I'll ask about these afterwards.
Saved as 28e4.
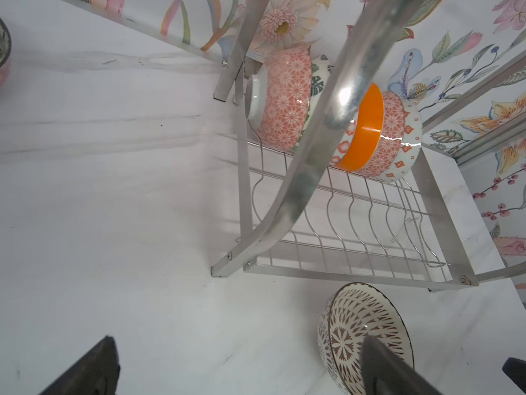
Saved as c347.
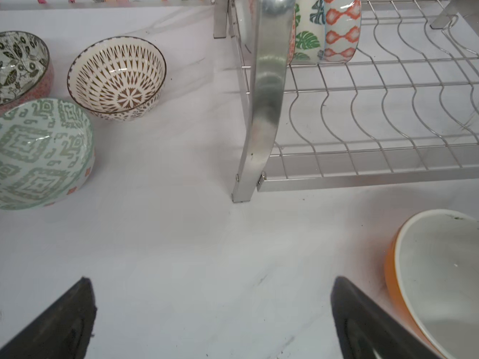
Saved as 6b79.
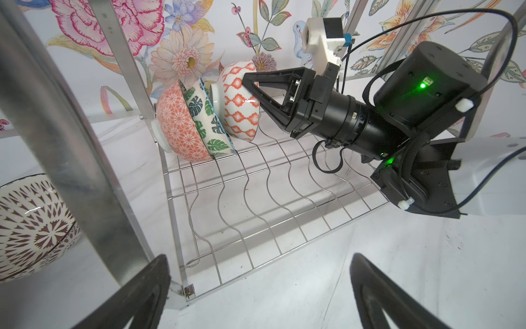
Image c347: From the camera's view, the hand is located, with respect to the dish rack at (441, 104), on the left.
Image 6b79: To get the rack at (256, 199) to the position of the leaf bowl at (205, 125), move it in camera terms 6.4 cm left, 10.3 cm up and 7.3 cm back.
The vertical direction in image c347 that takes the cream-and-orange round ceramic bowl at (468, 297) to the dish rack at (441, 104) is up.
